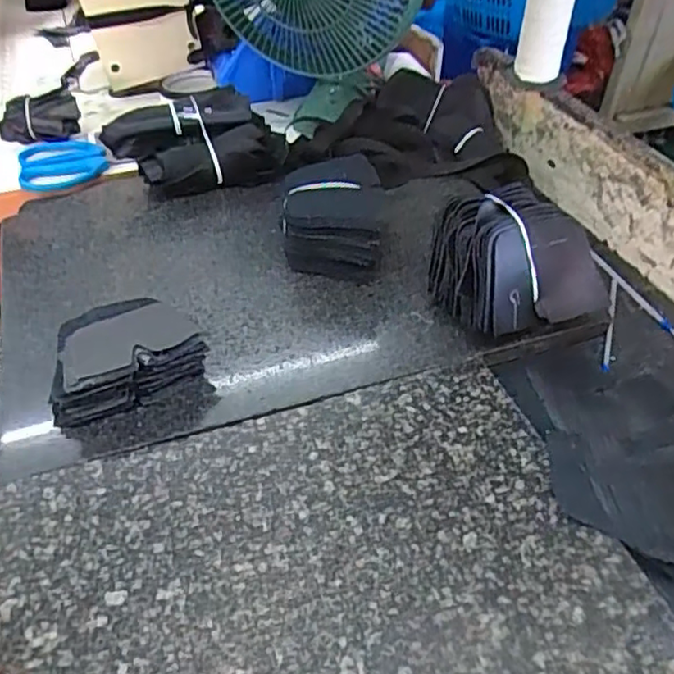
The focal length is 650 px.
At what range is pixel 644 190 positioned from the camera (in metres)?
0.582

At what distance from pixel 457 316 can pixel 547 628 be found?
236 millimetres

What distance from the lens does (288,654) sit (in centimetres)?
33.6

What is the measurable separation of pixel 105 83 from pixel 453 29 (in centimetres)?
146.7

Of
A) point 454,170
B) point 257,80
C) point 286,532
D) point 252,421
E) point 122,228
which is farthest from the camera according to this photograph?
point 257,80

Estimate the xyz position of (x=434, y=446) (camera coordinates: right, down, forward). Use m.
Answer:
(0.063, 0.071, 0.434)

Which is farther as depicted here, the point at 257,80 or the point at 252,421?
the point at 257,80

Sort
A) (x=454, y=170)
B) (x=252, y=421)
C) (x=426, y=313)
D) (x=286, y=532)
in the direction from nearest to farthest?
(x=286, y=532) → (x=252, y=421) → (x=426, y=313) → (x=454, y=170)

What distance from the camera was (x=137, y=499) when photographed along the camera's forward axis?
1.301 ft

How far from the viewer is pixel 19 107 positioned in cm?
72.4

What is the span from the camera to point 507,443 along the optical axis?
43.8cm

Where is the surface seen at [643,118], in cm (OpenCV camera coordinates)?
(110.6, -79.3, 239.0)

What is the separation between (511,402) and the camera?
466 mm

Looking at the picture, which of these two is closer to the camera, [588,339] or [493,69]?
[588,339]

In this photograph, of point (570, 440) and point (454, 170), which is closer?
point (570, 440)

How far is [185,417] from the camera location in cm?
44.9

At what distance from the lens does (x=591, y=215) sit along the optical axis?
645 mm

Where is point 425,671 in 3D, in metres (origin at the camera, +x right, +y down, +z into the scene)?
(0.043, 0.165, 0.333)

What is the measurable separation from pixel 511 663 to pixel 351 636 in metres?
0.080

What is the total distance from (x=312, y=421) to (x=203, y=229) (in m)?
0.256

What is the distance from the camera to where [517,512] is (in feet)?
1.316

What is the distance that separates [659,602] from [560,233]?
250 mm

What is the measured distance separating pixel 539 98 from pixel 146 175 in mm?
412
